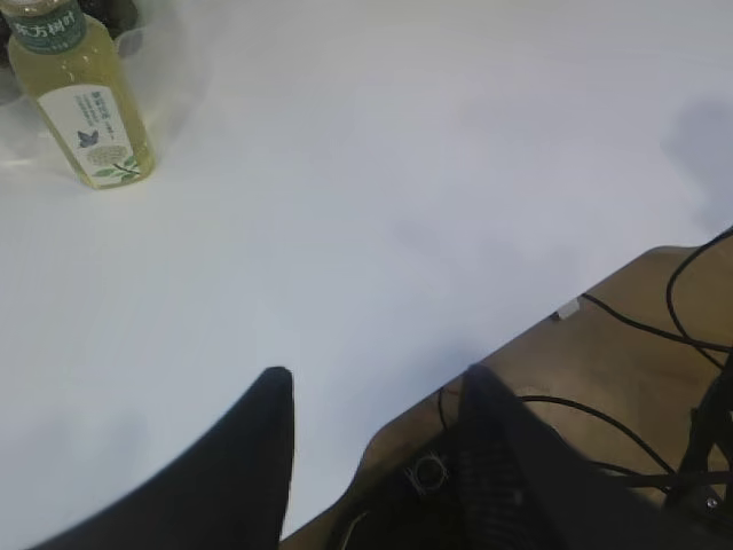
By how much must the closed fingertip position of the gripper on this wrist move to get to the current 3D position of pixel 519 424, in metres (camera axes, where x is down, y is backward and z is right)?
(-0.004, 0.028, 0.023)

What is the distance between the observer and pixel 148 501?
71 mm

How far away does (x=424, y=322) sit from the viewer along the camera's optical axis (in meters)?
0.464

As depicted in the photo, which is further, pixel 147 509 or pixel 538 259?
pixel 538 259

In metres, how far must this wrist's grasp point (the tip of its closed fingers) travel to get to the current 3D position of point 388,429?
0.326

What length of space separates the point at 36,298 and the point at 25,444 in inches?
4.13

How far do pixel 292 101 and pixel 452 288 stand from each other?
0.227 metres

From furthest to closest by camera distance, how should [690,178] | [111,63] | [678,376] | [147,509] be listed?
[678,376]
[690,178]
[111,63]
[147,509]

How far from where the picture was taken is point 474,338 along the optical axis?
18.34 inches

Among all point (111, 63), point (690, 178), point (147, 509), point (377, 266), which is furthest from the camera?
point (690, 178)

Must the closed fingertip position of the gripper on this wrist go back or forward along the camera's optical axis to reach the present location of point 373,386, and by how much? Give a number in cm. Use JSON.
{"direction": "forward", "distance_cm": 31.8}

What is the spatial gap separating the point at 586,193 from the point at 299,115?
11.00 inches

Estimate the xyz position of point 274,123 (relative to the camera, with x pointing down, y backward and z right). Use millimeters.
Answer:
(-121, -514, -84)

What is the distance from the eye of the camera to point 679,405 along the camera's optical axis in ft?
4.242

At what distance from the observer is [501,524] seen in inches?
3.62

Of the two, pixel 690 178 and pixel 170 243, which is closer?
pixel 170 243

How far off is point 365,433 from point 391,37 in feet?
1.260

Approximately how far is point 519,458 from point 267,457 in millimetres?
40

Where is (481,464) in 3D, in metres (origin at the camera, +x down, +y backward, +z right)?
(0.038, -0.103, 0.021)

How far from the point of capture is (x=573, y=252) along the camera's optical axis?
509mm

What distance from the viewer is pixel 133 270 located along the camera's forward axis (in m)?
0.445

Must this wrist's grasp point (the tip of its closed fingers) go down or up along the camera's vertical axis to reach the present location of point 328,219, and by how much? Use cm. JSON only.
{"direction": "up", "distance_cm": 6.4}

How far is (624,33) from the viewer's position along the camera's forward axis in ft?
2.032

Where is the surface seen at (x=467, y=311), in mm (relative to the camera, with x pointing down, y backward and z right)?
(46, -474, 85)

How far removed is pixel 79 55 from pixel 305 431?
29.2 cm

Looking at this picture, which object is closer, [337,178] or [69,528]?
[69,528]

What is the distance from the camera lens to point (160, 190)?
47.3 centimetres
